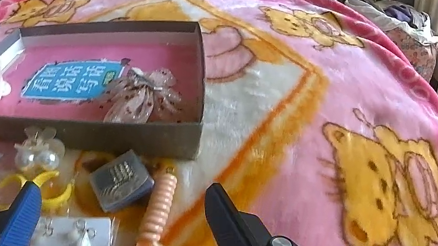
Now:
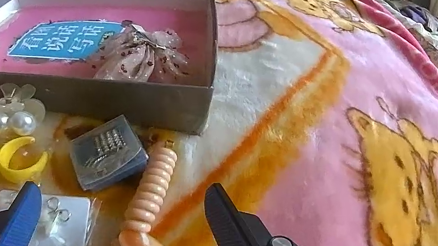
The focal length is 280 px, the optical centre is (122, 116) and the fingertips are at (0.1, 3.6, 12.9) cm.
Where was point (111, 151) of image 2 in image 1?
[124, 180]
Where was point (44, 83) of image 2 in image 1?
[61, 125]
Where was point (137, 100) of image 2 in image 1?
[141, 137]
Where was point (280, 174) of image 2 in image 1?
[261, 188]
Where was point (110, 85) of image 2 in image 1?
[118, 126]
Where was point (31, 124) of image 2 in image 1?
[55, 161]
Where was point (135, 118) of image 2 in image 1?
[141, 150]
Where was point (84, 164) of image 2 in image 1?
[103, 191]
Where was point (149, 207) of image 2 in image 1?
[157, 221]
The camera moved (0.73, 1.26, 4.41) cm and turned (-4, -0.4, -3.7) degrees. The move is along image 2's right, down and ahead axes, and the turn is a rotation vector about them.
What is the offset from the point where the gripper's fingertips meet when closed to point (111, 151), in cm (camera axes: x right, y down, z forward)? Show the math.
In image 1: (124, 180)
Lens distortion: too large to triangulate
Depth by eye ≈ 16.5 cm
Right of the camera = (x − centre x) × depth ÷ focal length = (111 − 122) × 16.5 ÷ 280 = -0.6 cm
Down from the camera = (y − centre y) × depth ÷ focal length = (151 − 116) × 16.5 ÷ 280 = 2.1 cm
Offset = (right, down, depth) − fingertips = (-0.6, 2.1, 16.5) − (0.1, 3.6, 12.9) = (-0.7, -1.5, 3.6) cm
Is that point where the fingertips would close? no
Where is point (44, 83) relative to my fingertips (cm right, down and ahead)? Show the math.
In image 1: (61, 125)
Lens distortion: too large to triangulate
Depth by eye ≈ 19.5 cm
Right of the camera ≈ -5.6 cm
Down from the camera ≈ -2.4 cm
Offset = (right, down, depth) − fingertips = (-5.6, -2.4, 19.5) − (0.1, 3.6, 12.9) = (-5.7, -6.0, 6.6) cm
Is that point where the fingertips would close? no
